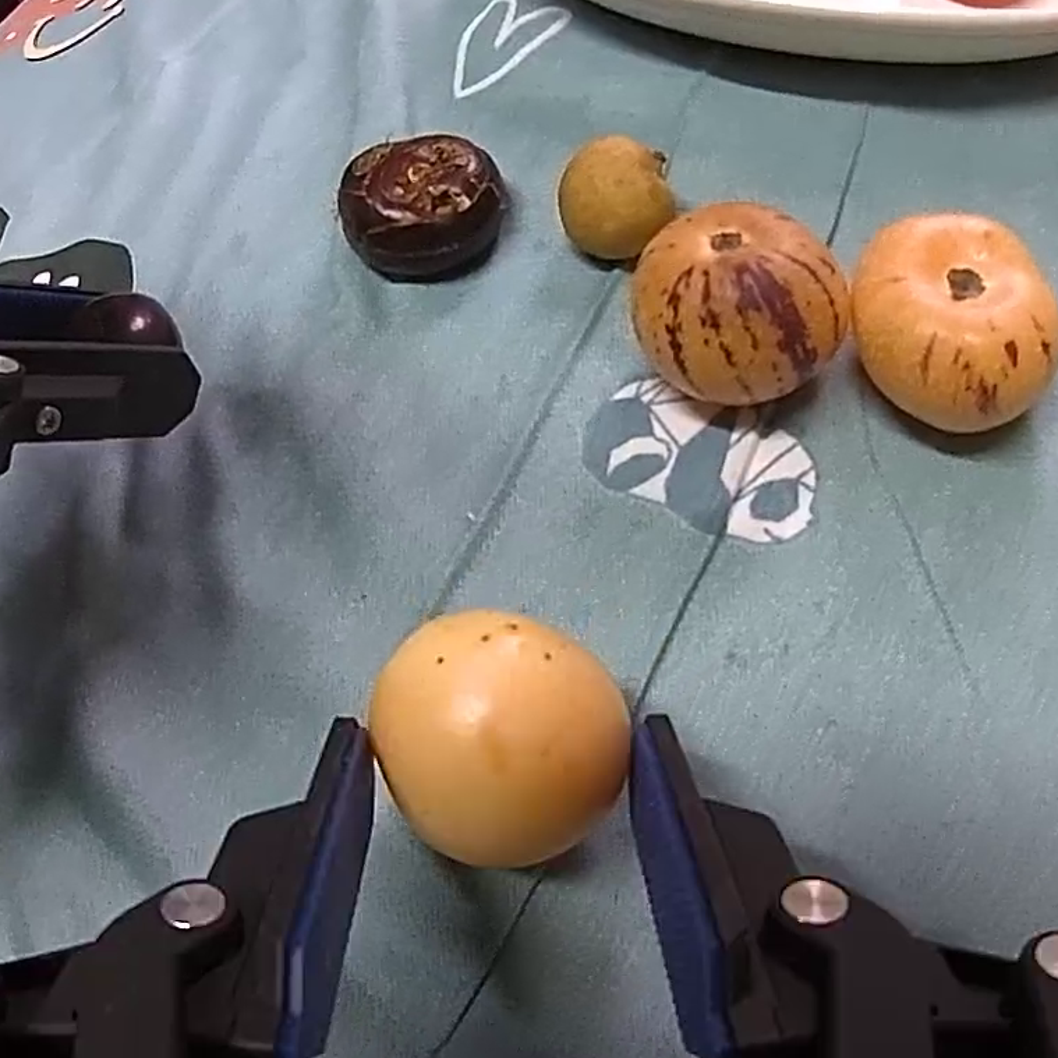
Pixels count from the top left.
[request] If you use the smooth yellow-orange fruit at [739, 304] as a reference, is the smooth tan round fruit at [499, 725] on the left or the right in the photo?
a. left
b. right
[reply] a
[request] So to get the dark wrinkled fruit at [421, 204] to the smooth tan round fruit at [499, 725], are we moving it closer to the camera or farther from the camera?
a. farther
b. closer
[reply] b
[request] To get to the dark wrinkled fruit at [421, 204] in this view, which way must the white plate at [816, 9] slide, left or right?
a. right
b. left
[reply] b
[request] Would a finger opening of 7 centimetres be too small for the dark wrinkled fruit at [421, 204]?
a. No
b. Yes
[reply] a
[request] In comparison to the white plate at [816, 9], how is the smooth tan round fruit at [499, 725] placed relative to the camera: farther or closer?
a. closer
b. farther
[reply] a
